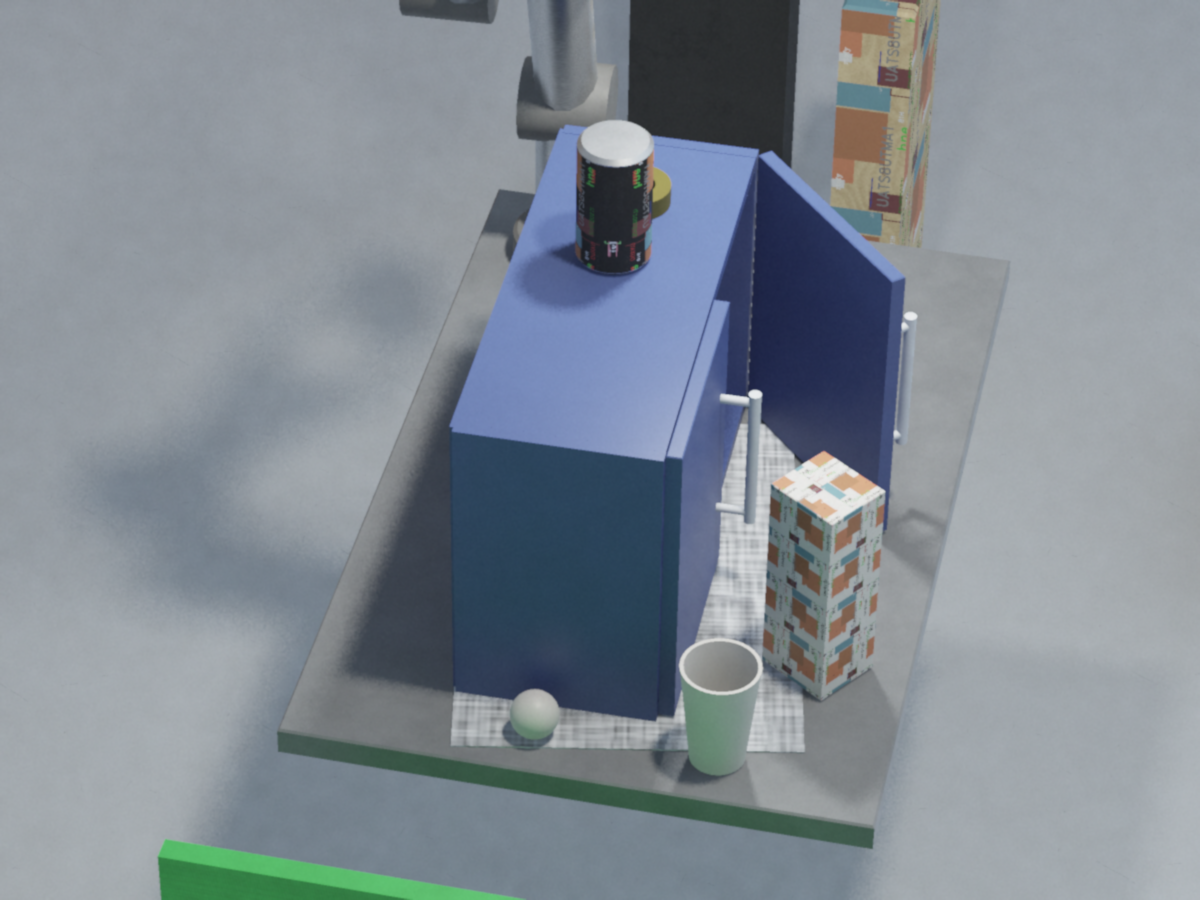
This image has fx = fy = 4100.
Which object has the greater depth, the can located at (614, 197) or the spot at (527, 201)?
the spot at (527, 201)
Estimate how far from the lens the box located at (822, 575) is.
roughly 3.47 m
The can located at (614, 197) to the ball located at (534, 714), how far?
roughly 0.44 m
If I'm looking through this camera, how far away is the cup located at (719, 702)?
roughly 3.42 m
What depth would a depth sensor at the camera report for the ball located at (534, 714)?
roughly 3.49 m
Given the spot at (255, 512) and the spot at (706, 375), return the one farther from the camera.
the spot at (255, 512)
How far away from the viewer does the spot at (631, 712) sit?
roughly 3.53 m
